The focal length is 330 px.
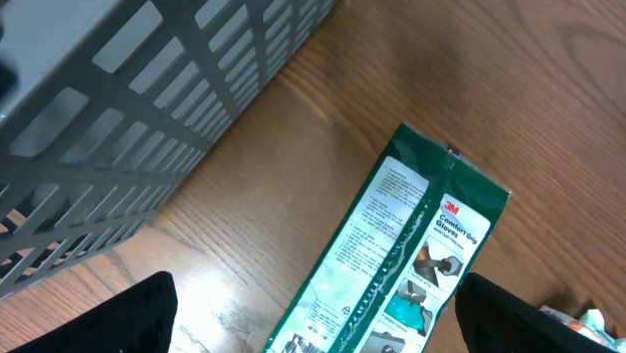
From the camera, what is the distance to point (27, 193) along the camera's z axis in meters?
0.115

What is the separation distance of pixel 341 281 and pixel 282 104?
188mm

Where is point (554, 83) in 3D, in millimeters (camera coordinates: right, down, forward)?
(270, -104, 360)

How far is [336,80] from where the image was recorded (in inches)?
13.65

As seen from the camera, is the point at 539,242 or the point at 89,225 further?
the point at 539,242

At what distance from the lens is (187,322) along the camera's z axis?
318mm

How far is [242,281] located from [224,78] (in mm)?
210

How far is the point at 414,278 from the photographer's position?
1.041 feet

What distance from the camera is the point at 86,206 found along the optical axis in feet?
0.537

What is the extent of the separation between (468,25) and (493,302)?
1.217ft

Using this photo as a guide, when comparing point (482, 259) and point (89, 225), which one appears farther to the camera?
point (482, 259)

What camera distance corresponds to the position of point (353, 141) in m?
0.342

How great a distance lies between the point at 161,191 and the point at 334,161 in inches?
6.53

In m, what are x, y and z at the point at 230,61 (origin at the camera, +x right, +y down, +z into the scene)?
(-0.046, -0.064, 0.181)

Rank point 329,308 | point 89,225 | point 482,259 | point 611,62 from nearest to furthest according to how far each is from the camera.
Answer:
point 89,225 → point 329,308 → point 482,259 → point 611,62

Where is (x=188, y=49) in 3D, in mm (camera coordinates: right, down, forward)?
(-52, -53, 135)

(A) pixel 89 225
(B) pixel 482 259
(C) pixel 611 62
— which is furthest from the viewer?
(C) pixel 611 62

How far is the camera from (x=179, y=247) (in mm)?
324

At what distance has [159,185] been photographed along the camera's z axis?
0.240 m

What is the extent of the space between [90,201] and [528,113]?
407 mm

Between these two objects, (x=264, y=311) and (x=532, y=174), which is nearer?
(x=264, y=311)

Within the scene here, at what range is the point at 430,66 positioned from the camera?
354mm

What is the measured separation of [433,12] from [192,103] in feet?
1.003
